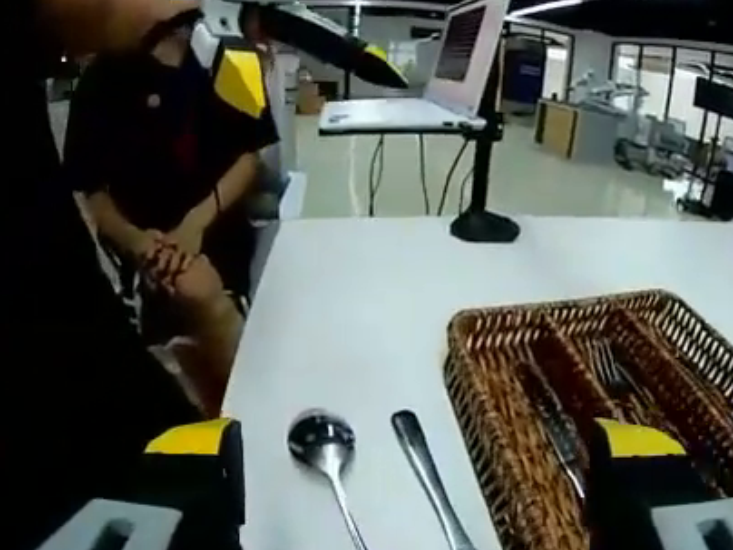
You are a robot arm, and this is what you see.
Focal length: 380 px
### Which is closer to where the photo was taken from, the surface at (655,109) or the surface at (352,471)?
(1) the surface at (655,109)
(2) the surface at (352,471)
(2)

### Measure the surface at (664,147) to the surface at (352,471), straight line.
(1) 53.07 m
(2) 11.79 m
(3) 25.01 m
(4) 5.55 m
(4)

### Hey, which is nearer the camera, the surface at (566,44) or the surface at (371,494)?
(1) the surface at (566,44)
(2) the surface at (371,494)
(2)

### what depth is the surface at (674,2) at
(1) 1.55 m
(2) 6.88 m
(3) 2.54 m
(4) 4.18 m
(3)

